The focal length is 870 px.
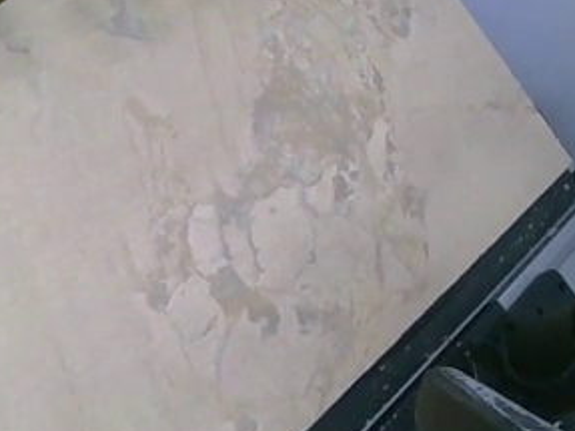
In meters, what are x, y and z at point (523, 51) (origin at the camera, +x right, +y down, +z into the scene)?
(0.211, -0.148, 0.810)

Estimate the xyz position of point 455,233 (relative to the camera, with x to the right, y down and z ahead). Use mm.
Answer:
(116, 13, 620)

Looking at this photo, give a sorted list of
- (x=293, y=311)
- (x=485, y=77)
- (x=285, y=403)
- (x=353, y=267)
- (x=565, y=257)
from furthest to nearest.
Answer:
(x=485, y=77) > (x=565, y=257) > (x=353, y=267) > (x=293, y=311) > (x=285, y=403)

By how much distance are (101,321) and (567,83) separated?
0.539 metres

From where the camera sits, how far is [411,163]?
2.048 feet

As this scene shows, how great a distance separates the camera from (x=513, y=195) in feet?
2.252

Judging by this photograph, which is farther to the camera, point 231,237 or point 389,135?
point 389,135

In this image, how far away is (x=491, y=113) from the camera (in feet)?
2.358

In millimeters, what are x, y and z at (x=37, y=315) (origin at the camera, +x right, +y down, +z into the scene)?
(-117, 47, 394)

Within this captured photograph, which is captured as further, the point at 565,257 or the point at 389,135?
the point at 565,257

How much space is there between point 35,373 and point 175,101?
0.635ft

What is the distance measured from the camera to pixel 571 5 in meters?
0.769

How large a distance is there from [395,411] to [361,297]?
7.2cm

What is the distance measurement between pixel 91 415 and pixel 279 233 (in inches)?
6.72

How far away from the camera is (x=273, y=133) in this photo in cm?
54.9

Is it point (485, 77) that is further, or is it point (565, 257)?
point (485, 77)

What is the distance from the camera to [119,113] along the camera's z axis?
18.81 inches

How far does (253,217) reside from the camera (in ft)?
1.663

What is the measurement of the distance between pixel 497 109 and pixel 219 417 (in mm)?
403

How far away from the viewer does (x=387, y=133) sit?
0.620 meters

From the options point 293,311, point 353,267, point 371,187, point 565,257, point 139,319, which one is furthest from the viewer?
point 565,257

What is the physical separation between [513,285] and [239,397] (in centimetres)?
26.6

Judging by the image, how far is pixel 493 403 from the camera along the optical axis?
0.121 meters
